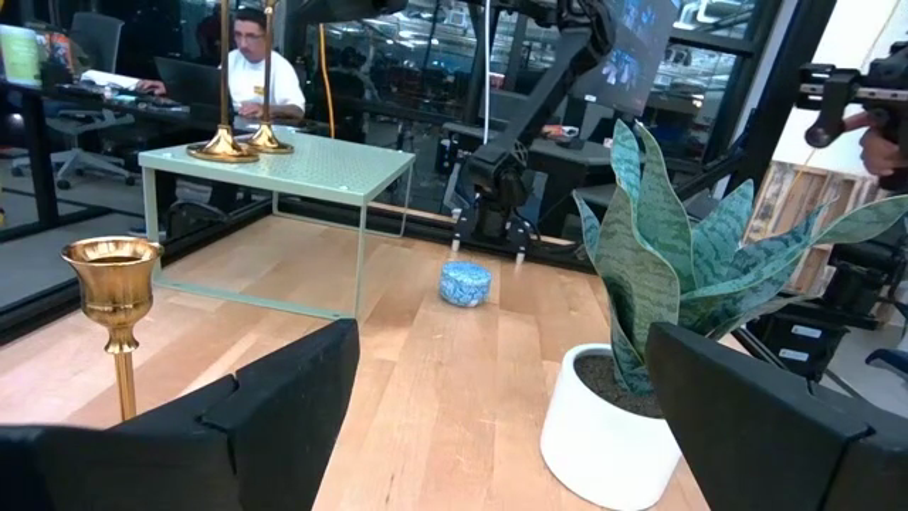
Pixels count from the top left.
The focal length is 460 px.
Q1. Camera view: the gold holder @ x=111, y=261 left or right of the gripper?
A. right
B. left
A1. B. left

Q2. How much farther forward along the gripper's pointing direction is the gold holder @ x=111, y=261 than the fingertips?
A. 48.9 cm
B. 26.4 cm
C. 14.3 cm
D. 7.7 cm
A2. D. 7.7 cm

